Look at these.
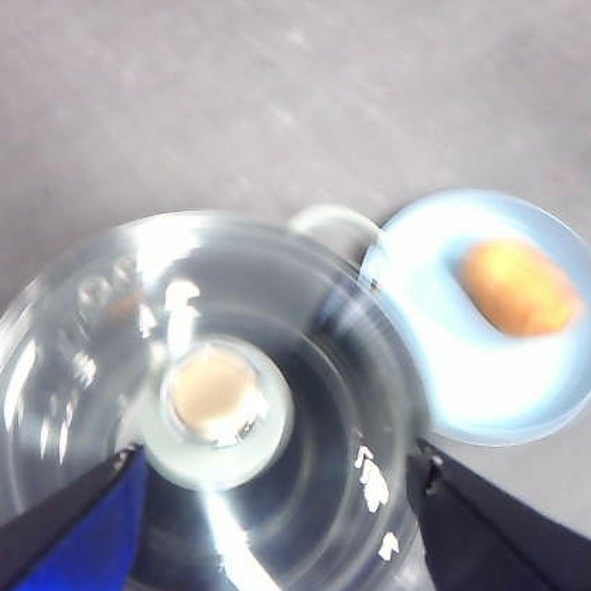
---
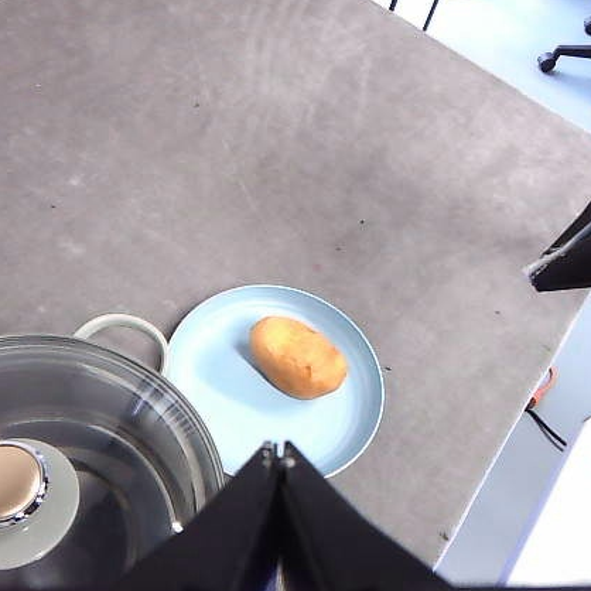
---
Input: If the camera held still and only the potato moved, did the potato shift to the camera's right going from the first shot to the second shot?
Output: no
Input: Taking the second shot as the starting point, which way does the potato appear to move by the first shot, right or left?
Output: right
